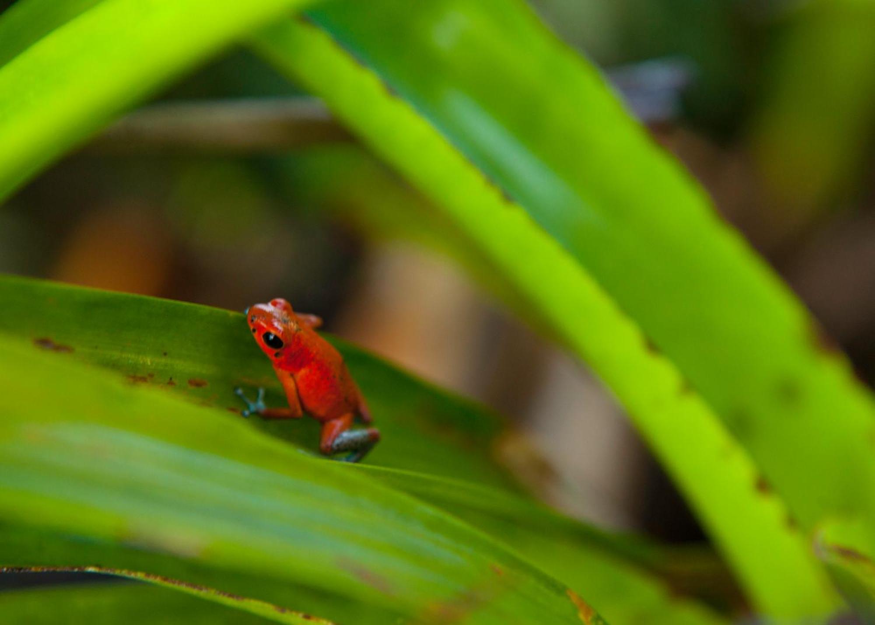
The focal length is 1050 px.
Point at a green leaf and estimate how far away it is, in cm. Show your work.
Position in the image: (575, 319)
Endpoints: (295, 22), (833, 604)
Apparent size = sqrt((833 - 295)**2 + (604 - 22)**2) = 793 px
True size ~ 11.0 cm
Distance = focal length * true size / apparent size = 1050 * 11.0 / 793 = 14.6 cm
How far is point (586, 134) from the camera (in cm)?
15.6
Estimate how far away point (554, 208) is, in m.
0.153
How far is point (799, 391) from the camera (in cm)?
16.0
